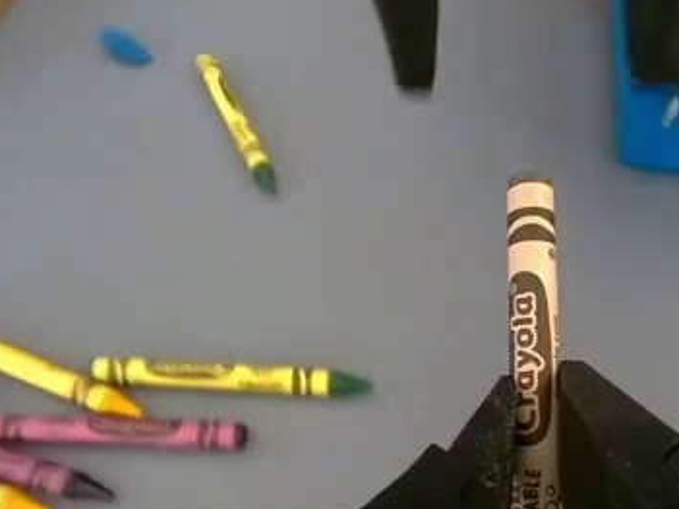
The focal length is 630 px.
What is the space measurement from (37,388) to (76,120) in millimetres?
130

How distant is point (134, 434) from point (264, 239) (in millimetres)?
85

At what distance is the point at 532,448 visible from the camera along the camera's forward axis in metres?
0.09

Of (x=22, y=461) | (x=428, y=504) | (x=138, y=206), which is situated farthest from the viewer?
(x=138, y=206)

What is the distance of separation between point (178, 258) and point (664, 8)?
20.6 centimetres

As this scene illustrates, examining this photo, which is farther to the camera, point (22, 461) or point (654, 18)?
point (22, 461)

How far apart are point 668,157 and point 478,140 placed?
0.08 meters

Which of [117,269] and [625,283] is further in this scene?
[117,269]

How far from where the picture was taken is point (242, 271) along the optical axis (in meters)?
0.24

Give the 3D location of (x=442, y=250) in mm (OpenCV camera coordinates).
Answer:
(40, -1, 240)

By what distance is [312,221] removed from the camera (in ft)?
0.83

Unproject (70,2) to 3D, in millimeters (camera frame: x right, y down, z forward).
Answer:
(-135, -128, 354)

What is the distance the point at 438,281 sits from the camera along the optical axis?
23.1cm

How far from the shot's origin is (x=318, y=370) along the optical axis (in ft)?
0.70

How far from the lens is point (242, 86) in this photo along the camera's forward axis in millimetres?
306

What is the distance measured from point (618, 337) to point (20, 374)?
7.89 inches

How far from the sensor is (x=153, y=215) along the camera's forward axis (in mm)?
263

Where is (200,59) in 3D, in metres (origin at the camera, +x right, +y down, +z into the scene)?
(-0.062, -0.090, 0.309)

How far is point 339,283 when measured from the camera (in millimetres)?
235

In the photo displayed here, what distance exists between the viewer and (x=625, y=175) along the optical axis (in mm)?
253

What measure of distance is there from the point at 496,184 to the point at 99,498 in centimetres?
18.0

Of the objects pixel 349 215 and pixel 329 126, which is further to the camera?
pixel 329 126

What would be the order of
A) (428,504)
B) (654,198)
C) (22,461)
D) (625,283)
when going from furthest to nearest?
(654,198) → (625,283) → (22,461) → (428,504)
